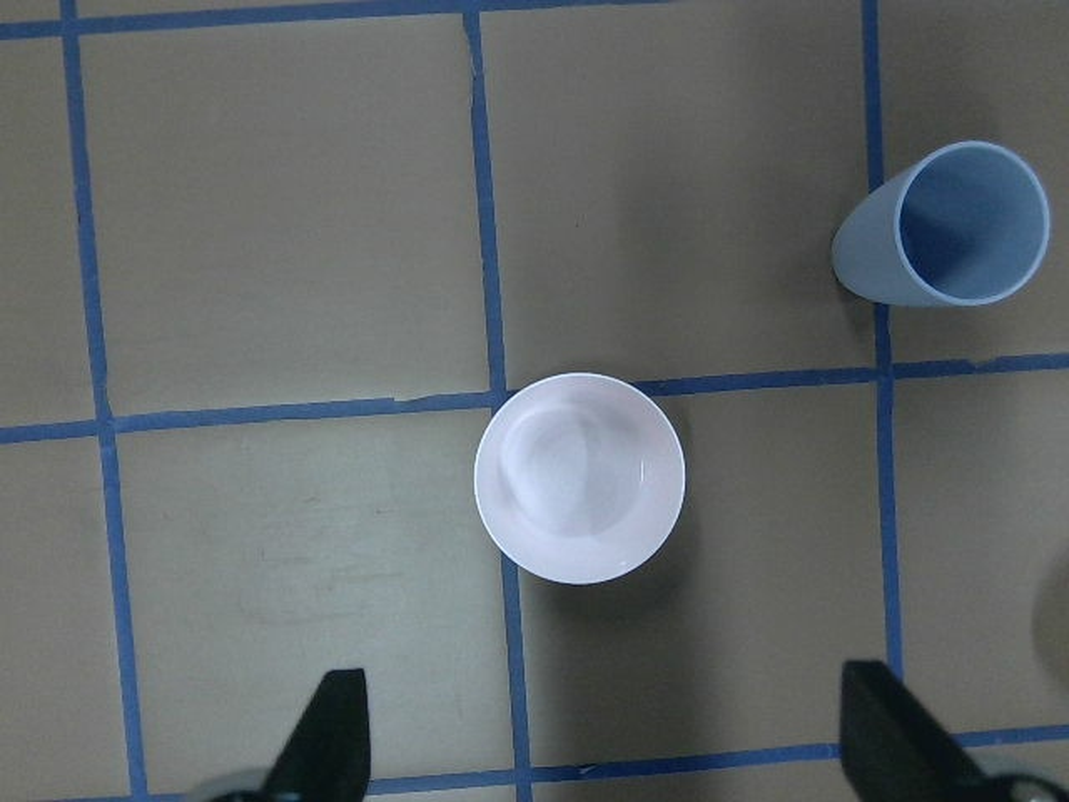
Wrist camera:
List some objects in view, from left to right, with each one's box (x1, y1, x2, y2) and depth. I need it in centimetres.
1. white plate: [474, 373, 685, 585]; 48.1 cm
2. blue cup: [832, 142, 1051, 306]; 42.5 cm

